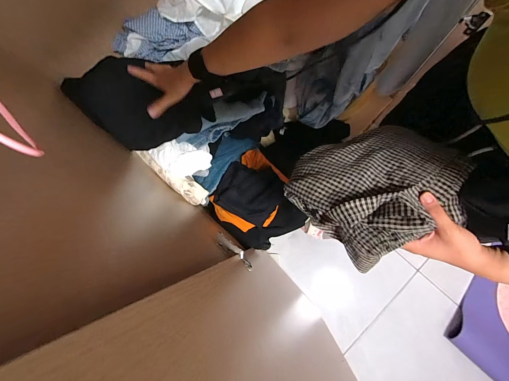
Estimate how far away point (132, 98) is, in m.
0.579
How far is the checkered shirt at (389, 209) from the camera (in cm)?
40.7
